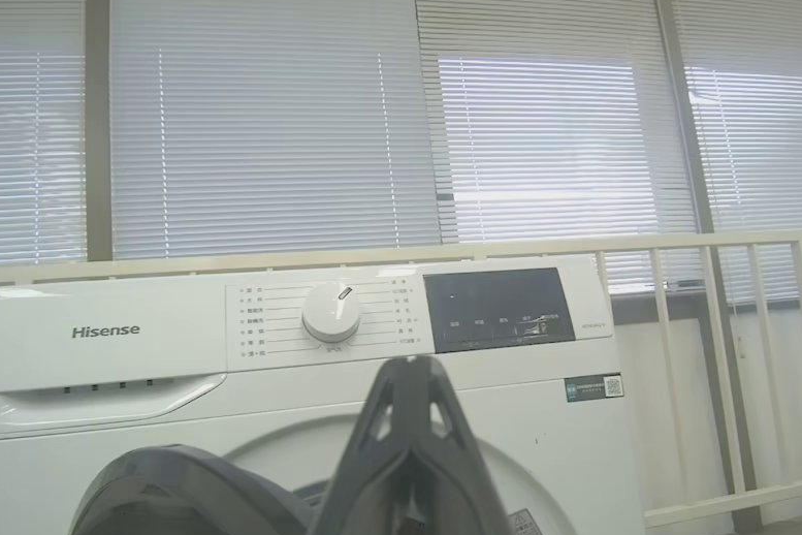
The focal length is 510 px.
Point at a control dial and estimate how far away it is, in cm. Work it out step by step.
Location: (331, 314)
Opposite edges: (331, 281), (331, 343)
Apparent size = 343 - 281 = 62 px
Actual size ≈ 5.7 cm
Depth = focal length * actual size / apparent size = 510 * 5.7 / 62 = 46.9 cm
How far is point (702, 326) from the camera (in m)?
1.414
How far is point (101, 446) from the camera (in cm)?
40.2
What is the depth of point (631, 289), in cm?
138.7
